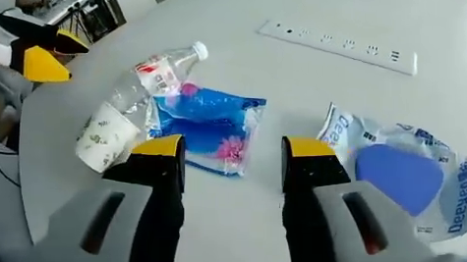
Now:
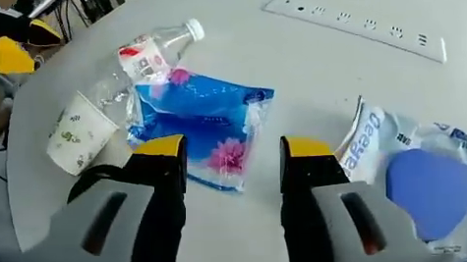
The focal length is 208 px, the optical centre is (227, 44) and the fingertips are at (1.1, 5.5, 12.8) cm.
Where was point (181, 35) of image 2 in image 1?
[189, 56]
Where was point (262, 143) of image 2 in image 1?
[258, 139]
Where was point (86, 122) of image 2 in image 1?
[112, 126]
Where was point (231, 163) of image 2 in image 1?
[234, 155]
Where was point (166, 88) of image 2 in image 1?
[178, 99]
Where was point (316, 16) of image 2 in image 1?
[302, 38]
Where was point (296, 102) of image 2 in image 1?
[285, 108]
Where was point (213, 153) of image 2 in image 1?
[219, 147]
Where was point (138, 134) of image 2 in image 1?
[156, 136]
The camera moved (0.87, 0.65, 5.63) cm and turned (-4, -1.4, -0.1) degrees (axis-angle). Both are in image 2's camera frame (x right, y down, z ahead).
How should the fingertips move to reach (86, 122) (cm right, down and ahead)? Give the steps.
In image 1: (112, 126)
Lens distortion: too large to triangulate
Depth by eye ≈ 16.1 cm
Right of the camera ≈ -14.1 cm
Down from the camera ≈ 7.8 cm
Offset = (right, down, depth) - fingertips = (-14.1, 7.8, 16.1) - (1.1, 5.5, 12.8) = (-15.2, 2.3, 3.3) cm
Between the fingers? no
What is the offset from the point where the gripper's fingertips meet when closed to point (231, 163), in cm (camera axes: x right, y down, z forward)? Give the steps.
In image 1: (234, 155)
Lens distortion: noticeable, but triangulation still works here
Without the rotation = (234, 155) rotated by (4, 1.4, 0.1) degrees = (239, 137)
Disparity in y = 137 - 163 = -26 px
Pixels from centre = 137 - 44 = 93 px
Depth = (focal length × move down - pixels from centre × move ahead) / disparity = (208 × 0.65 - 93 × 5.63) / (-26) = (135.2 - 523.59) / (-26) = -388.39 / (-26) = 14.9 cm
Right of the camera ≈ 0.3 cm
Down from the camera ≈ 9.6 cm
Offset = (right, down, depth) - fingertips = (0.3, 9.6, 14.9) - (1.1, 5.5, 12.8) = (-0.8, 4.1, 2.1) cm
Between the fingers? no
